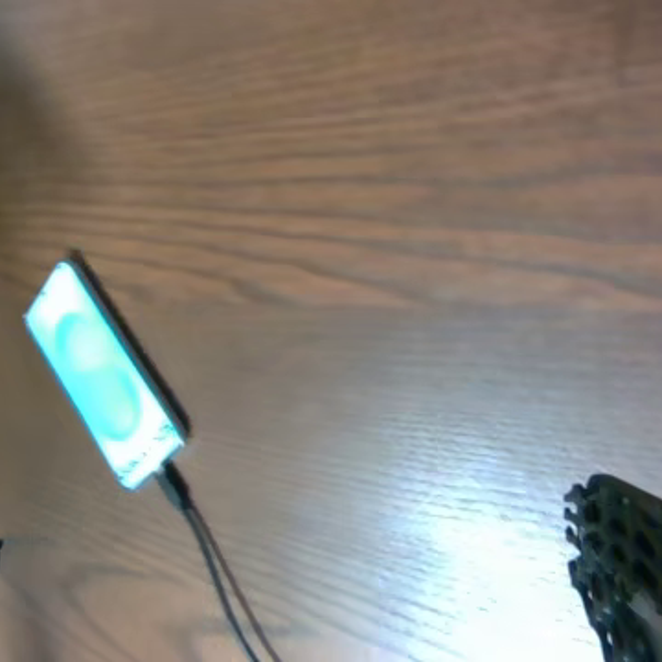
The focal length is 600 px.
* **remaining stroke from the jaw tips to the phone at (133, 414):** 24.3 centimetres.
* **the phone at (133, 414) lateral side relative to the gripper:** Left.
